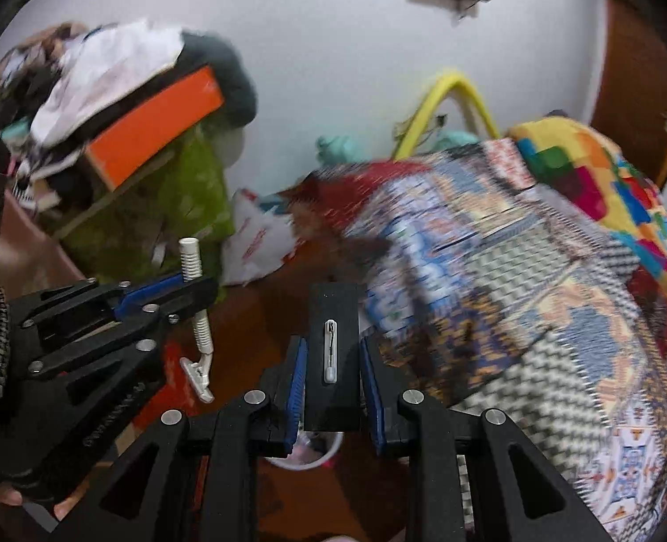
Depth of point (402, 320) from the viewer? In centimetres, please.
Roughly 34.5 cm
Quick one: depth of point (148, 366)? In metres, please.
Roughly 0.077 m
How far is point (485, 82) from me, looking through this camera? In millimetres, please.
Roughly 1013 mm
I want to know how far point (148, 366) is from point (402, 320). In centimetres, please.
Roughly 31.2 cm
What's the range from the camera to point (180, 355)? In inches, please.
Roughly 29.1 in
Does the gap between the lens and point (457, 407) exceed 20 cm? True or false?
True
